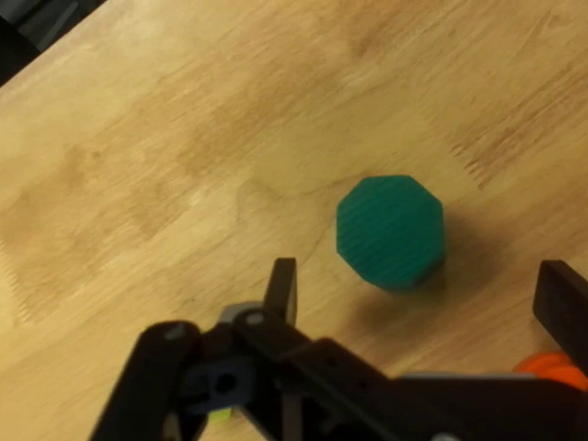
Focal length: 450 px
How far is the green block at (391, 231) from me, looking through this camera? Answer: Approx. 6.2 in.
What is the distance between the camera and the surface at (207, 195)? Answer: Approx. 8.8 in.
If you stretched a string from the surface at (462, 107) straight to the surface at (550, 370), how long would it be? Answer: Approx. 4.4 in.
Calculate the distance from the green block at (391, 231) to the surface at (58, 410). Answer: Approx. 7.2 in.
For this image, is the camera closer to the surface at (462, 107) or not, when compared with the surface at (58, 410)? True or false? Answer: True.
distance the surface at (101, 376) and the surface at (207, 195) Answer: Approx. 3.9 in.
Estimate the camera's range to the surface at (101, 376). Answer: Approx. 8.7 in.
